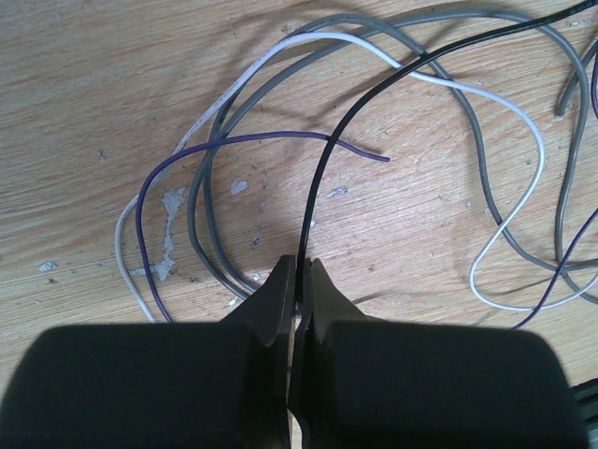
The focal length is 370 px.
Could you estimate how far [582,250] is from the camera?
0.195 m

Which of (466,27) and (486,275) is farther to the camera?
(486,275)

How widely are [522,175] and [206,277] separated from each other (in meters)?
0.146

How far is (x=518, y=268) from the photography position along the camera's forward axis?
0.190m

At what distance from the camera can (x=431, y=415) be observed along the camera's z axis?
0.029 m

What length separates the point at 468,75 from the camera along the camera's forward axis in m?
0.138

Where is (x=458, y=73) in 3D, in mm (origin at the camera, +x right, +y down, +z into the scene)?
(60, -57, 136)

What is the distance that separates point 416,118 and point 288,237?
6.8 cm

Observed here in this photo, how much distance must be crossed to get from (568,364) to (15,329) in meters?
0.312

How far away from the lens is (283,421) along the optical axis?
0.243ft

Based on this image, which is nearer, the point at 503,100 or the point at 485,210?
the point at 503,100

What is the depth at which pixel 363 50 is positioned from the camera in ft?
0.410

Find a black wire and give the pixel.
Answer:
(322, 159)

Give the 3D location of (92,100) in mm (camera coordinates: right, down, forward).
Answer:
(-64, -39, 113)

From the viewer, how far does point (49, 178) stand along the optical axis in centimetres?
12.0

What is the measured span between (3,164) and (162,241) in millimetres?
54

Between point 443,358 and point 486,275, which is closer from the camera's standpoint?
point 443,358

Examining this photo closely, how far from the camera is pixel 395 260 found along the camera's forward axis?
168 millimetres
